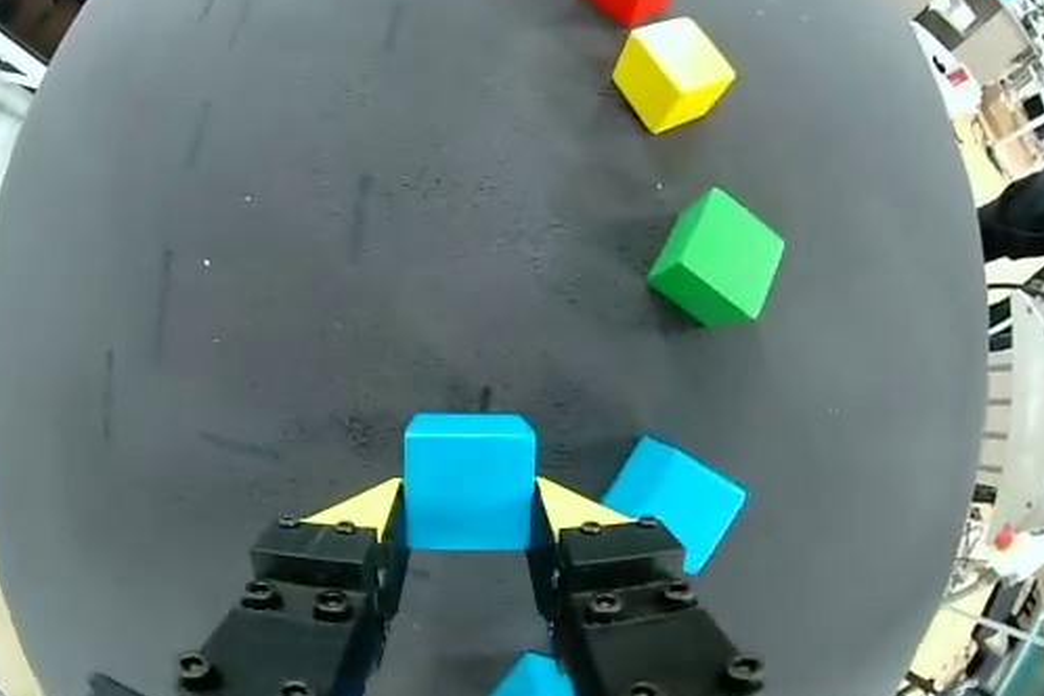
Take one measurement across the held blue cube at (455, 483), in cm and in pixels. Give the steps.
Actual size ≈ 3.0 cm
Opposite edges: (403, 483), (533, 483)
Size in pixels = 533 - 403 = 130 px
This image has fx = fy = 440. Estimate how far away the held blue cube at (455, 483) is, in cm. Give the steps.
Distance from the camera = focal length · actual size / size in pixels = 440 · 3.0 / 130 = 10.2 cm
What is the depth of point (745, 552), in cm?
13.0
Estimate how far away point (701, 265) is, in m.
0.114
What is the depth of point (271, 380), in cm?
14.7
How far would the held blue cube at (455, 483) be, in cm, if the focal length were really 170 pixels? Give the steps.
Distance from the camera = focal length · actual size / size in pixels = 170 · 3.0 / 130 = 3.9 cm
